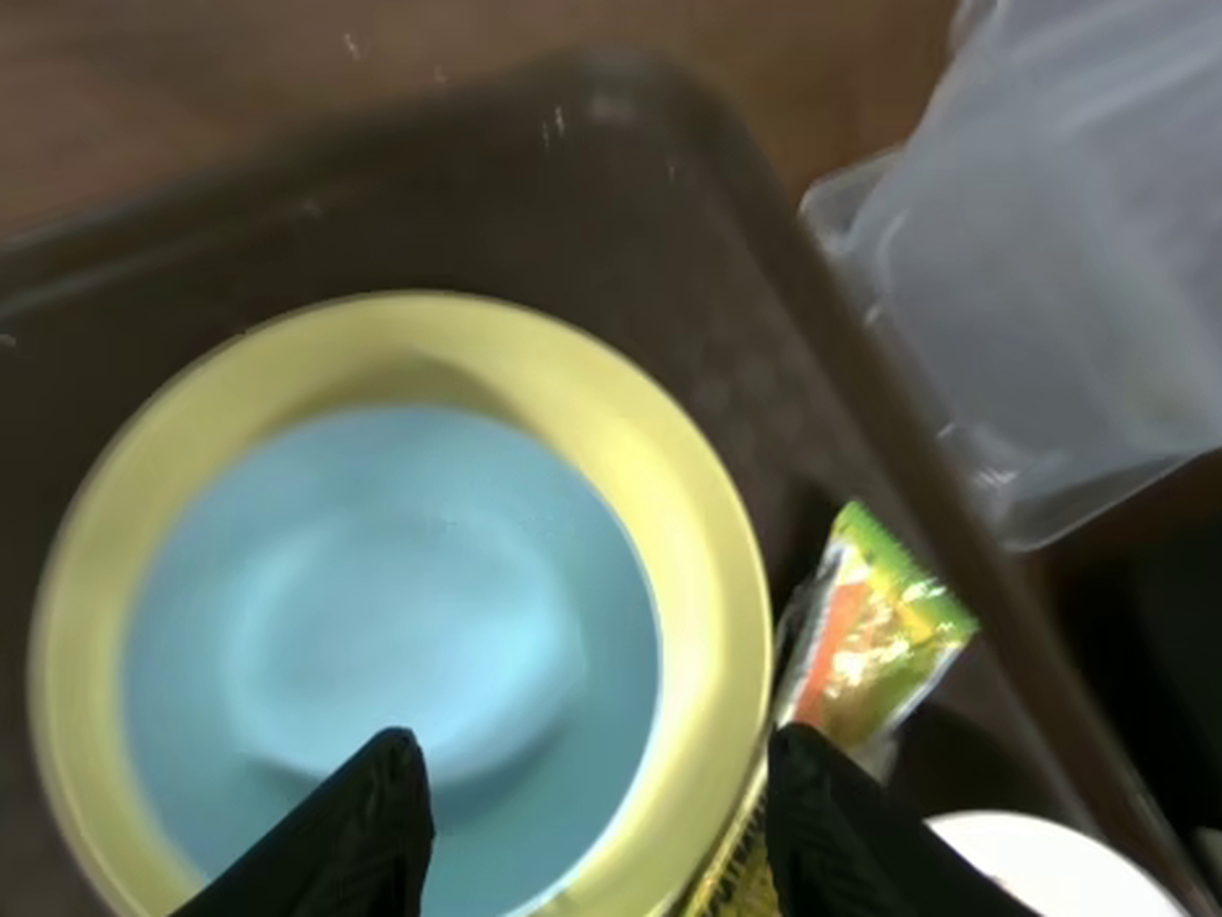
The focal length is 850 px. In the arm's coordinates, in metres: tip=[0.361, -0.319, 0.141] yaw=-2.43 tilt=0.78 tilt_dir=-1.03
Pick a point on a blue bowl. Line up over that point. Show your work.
Blue bowl: pixel (398, 583)
Going straight down, the gripper lands at: (494, 754)
Offset right in the picture ≈ -0.029 m
Offset up in the picture ≈ 0.045 m
Picture right, in the arm's axes = (cos(yaw), sin(yaw)) = (cos(-2.43), sin(-2.43)) = (-0.757, -0.653)
Picture up, in the arm's axes = (-sin(yaw), cos(yaw)) = (0.653, -0.757)
Move = offset right × picture right + offset up × picture up = -0.029 × (-0.757, -0.653) + 0.045 × (0.653, -0.757) = (0.051, -0.015) m
New position = tip + move = (0.361, -0.319) + (0.051, -0.015) = (0.412, -0.334) m
Length of the move = √(0.051² + (-0.015)²) = 0.053 m
Lined up already (within 0.02 m)? 0.053 ≥ 0.02, so no
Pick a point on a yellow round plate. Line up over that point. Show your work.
Yellow round plate: pixel (471, 353)
Going straight down, the gripper lands at: (494, 754)
Offset right in the picture ≈ -0.012 m
Offset up in the picture ≈ 0.110 m
Picture right, in the arm's axes = (cos(yaw), sin(yaw)) = (cos(-2.43), sin(-2.43)) = (-0.757, -0.653)
Picture up, in the arm's axes = (-sin(yaw), cos(yaw)) = (0.653, -0.757)
Move = offset right × picture right + offset up × picture up = -0.012 × (-0.757, -0.653) + 0.110 × (0.653, -0.757) = (0.081, -0.075) m
New position = tip + move = (0.361, -0.319) + (0.081, -0.075) = (0.442, -0.394) m
Length of the move = √(0.081² + (-0.075)²) = 0.110 m
Lined up already (within 0.02 m)? 0.110 ≥ 0.02, so no
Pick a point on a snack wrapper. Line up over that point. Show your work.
Snack wrapper: pixel (878, 628)
Going straight down, the gripper lands at: (494, 754)
Offset right in the picture ≈ 0.107 m
Offset up in the picture ≈ 0.035 m
Picture right, in the arm's axes = (cos(yaw), sin(yaw)) = (cos(-2.43), sin(-2.43)) = (-0.757, -0.653)
Picture up, in the arm's axes = (-sin(yaw), cos(yaw)) = (0.653, -0.757)
Move = offset right × picture right + offset up × picture up = 0.107 × (-0.757, -0.653) + 0.035 × (0.653, -0.757) = (-0.058, -0.096) m
New position = tip + move = (0.361, -0.319) + (-0.058, -0.096) = (0.303, -0.415) m
Length of the move = √((-0.058)² + (-0.096)²) = 0.112 m
Lined up already (within 0.02 m)? 0.112 ≥ 0.02, so no
